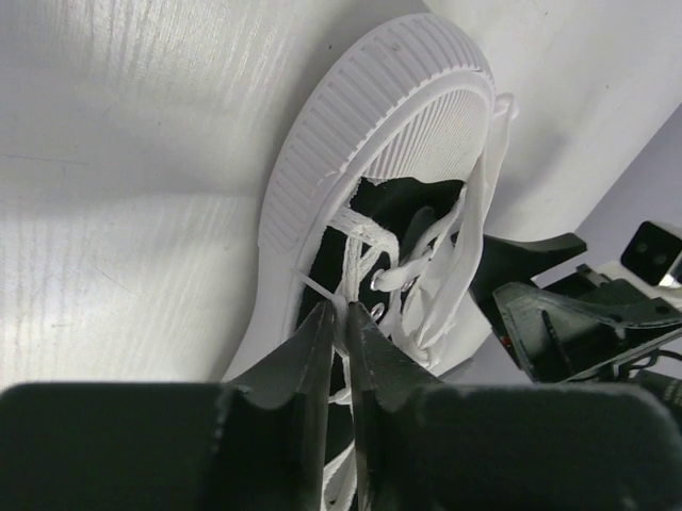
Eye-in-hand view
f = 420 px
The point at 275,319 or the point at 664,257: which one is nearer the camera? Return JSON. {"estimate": "point at 275,319"}
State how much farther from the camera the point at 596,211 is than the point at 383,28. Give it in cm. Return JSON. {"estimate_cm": 56.7}
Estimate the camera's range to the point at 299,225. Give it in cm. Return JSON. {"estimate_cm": 14.5}
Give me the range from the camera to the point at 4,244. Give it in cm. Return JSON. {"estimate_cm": 11.0}
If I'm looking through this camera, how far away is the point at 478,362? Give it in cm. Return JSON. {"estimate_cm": 84.5}
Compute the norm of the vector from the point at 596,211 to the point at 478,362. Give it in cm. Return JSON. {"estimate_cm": 35.8}
